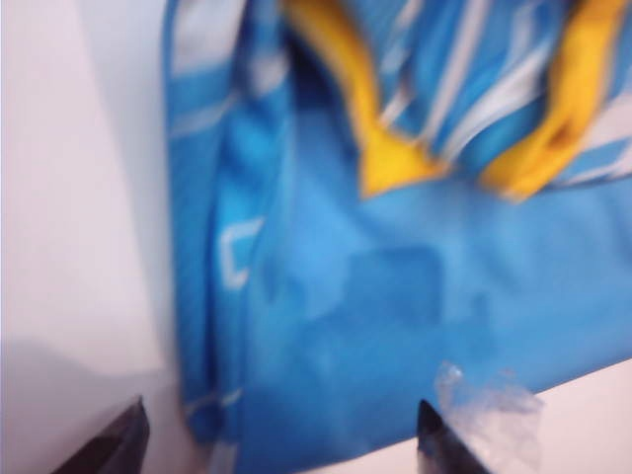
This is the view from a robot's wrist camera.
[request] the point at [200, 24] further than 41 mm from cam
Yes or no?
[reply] yes
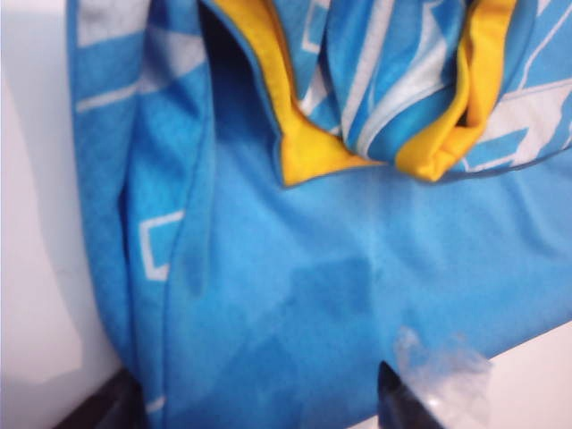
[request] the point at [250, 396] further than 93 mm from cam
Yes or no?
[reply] yes
